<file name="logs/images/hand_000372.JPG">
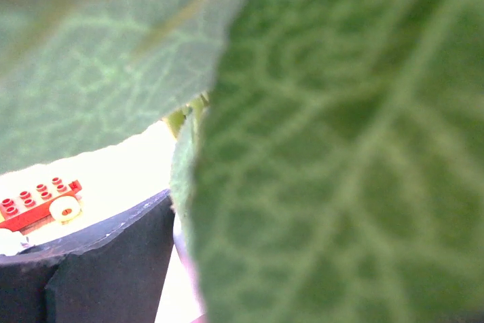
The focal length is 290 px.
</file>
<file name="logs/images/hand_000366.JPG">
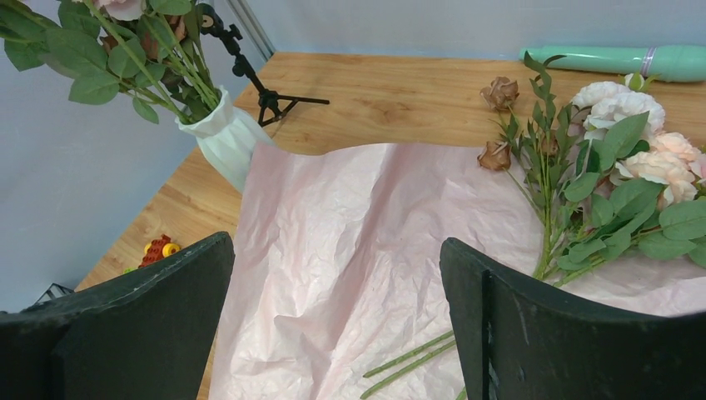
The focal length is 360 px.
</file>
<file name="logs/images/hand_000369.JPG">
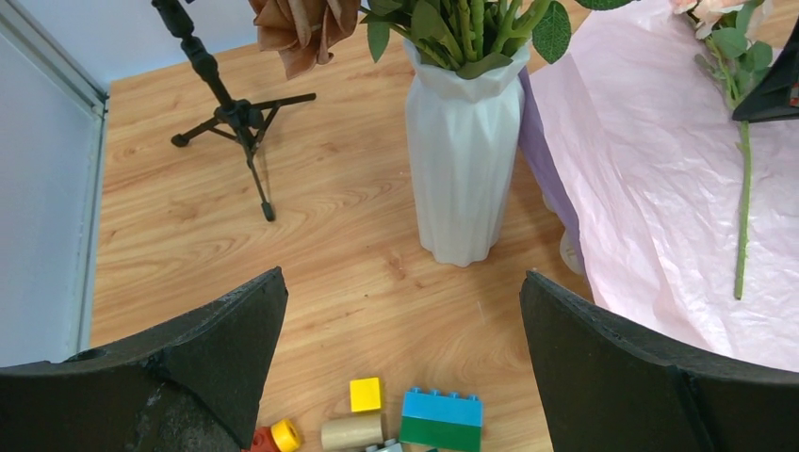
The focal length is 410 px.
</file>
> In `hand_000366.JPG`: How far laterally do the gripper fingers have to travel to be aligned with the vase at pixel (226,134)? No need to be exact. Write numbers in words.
fourteen centimetres left
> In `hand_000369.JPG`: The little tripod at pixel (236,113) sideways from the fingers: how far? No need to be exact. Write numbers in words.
nineteen centimetres left
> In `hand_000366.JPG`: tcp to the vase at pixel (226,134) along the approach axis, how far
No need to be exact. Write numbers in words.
twenty-three centimetres
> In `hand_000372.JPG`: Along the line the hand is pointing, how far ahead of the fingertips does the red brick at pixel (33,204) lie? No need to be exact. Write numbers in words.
eight centimetres
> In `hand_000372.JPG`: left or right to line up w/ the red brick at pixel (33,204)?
left
